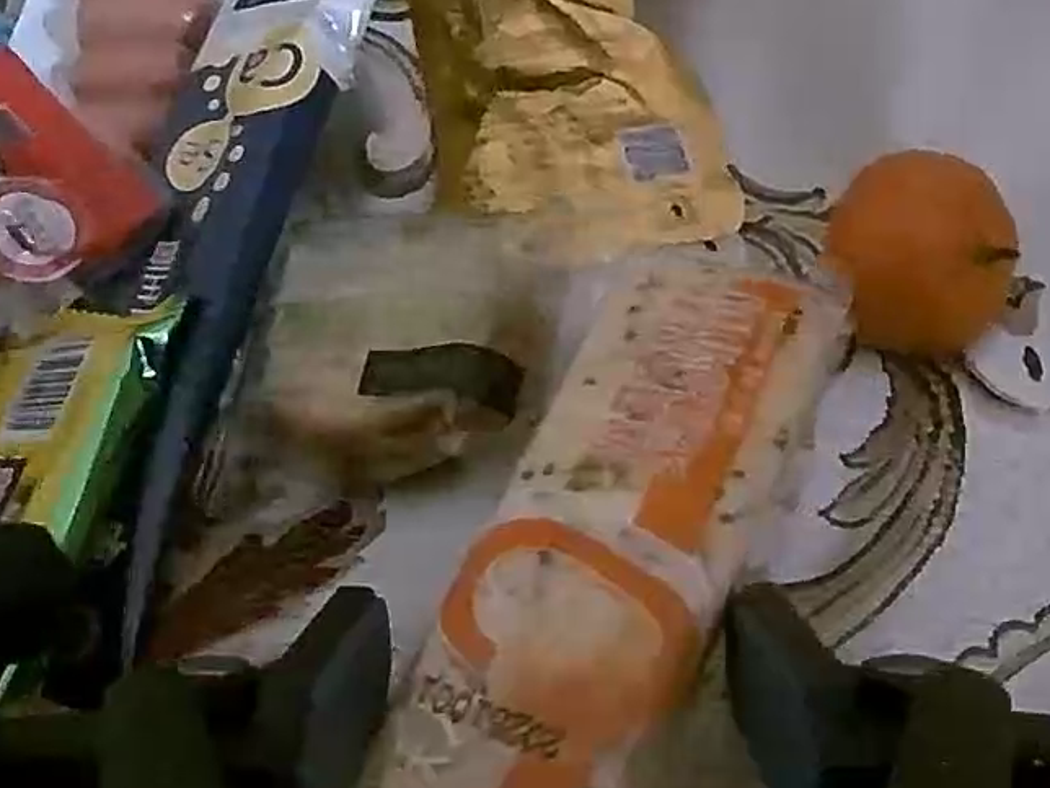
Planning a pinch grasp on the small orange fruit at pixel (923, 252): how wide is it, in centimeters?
4 cm.

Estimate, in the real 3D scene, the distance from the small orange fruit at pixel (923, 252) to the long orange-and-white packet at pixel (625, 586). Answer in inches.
3 in.

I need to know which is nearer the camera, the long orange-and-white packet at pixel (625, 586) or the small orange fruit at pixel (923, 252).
The long orange-and-white packet.

